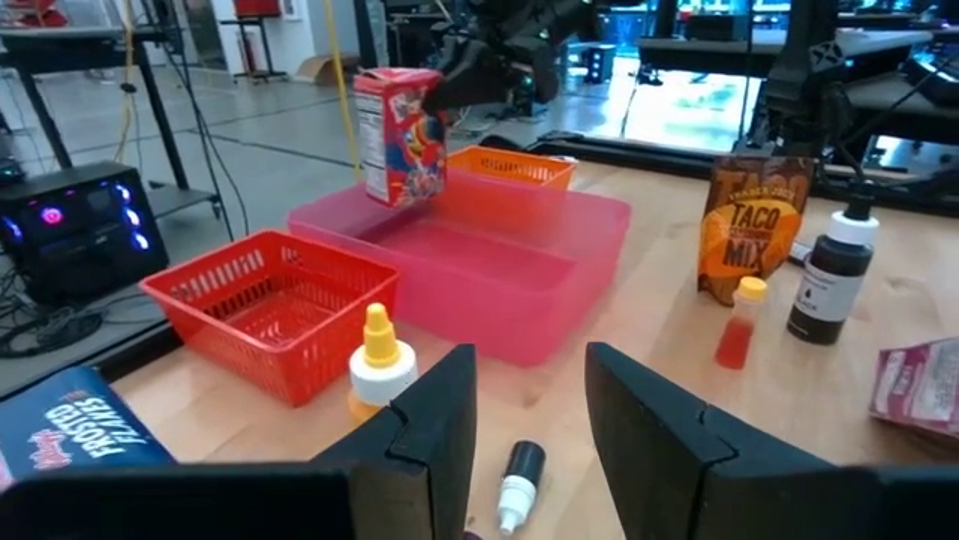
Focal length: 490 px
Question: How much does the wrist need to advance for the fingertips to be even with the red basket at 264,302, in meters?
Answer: roughly 0.278 meters

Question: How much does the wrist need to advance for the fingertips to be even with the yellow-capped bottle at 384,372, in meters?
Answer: roughly 0.070 meters

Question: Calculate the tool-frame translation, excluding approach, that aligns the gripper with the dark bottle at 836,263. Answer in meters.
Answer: 0.231 meters to the right, 0.049 meters down

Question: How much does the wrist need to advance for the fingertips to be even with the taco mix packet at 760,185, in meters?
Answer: roughly 0.278 meters

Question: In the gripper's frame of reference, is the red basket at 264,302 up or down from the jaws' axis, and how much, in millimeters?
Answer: 106 millimeters down

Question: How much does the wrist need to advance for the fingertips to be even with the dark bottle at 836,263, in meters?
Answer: roughly 0.216 meters

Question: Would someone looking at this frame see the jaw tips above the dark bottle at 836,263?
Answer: no

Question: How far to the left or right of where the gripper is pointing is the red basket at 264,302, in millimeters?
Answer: 196 millimeters to the left

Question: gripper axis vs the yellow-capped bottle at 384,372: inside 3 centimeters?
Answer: no

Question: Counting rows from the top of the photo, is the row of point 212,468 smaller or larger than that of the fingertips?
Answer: larger

